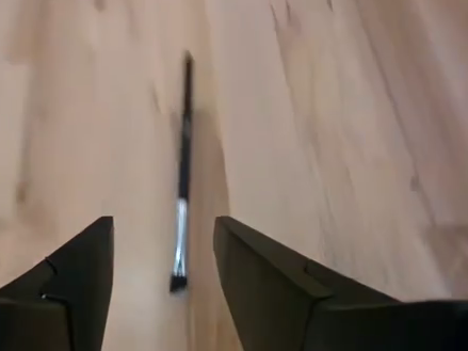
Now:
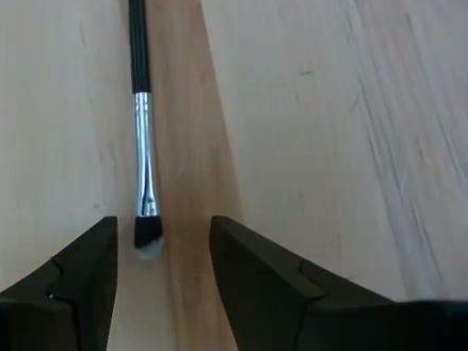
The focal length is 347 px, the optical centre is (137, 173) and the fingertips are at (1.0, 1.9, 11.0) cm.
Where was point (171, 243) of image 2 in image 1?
[192, 295]
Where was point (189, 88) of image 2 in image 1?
[211, 202]
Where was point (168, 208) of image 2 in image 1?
[193, 275]
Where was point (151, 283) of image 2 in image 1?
[176, 317]
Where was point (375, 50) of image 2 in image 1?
[327, 190]
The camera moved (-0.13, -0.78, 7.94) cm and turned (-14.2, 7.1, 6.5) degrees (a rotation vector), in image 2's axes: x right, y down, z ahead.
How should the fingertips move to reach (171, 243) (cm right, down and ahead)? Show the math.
Match in image 1: (192, 295)
Lens distortion: small
Corrected for the turn = (192, 295) rotated by (14.2, -7.1, -6.5) degrees = (155, 199)
Parallax in y = 199 - 243 = -44 px
Pixels from centre = 199 - 173 = 26 px
Depth = (focal length * move down - pixels from centre * move ahead) / parallax = (347 * (-0.78) - 26 * 7.94) / (-44) = (-270.66 - 206.44) / (-44) = -477.1 / (-44) = 10.8 cm
Right of the camera = (x - centre x) * depth / focal length = (171 - 137) * 10.8 / 347 = 1.1 cm
Down from the camera = (y - centre y) * depth / focal length = (243 - 173) * 10.8 / 347 = 2.2 cm
Offset = (right, down, depth) - fingertips = (1.1, 2.2, 10.8) - (1.0, 1.9, 11.0) = (0.1, 0.3, -0.2) cm
Is that point where the fingertips would close? yes
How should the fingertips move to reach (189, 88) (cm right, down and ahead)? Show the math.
Match in image 1: (211, 202)
Lens distortion: small
Corrected for the turn = (211, 202) rotated by (14.2, -7.1, -6.5) degrees = (165, 110)
Parallax in x = 165 - 189 = -24 px
Pixels from centre = 165 - 137 = 28 px
Depth = (focal length * move right - pixels from centre * move ahead) / parallax = (347 * (-0.13) - 28 * 7.94) / (-24) = (-45.11 - 222.32) / (-24) = -267.43 / (-24) = 11.1 cm
Right of the camera = (x - centre x) * depth / focal length = (189 - 137) * 11.1 / 347 = 1.7 cm
Down from the camera = (y - centre y) * depth / focal length = (88 - 173) * 11.1 / 347 = -2.7 cm
Offset = (right, down, depth) - fingertips = (1.7, -2.7, 11.1) - (1.0, 1.9, 11.0) = (0.7, -4.6, 0.1) cm
Is that point where the fingertips would close? no
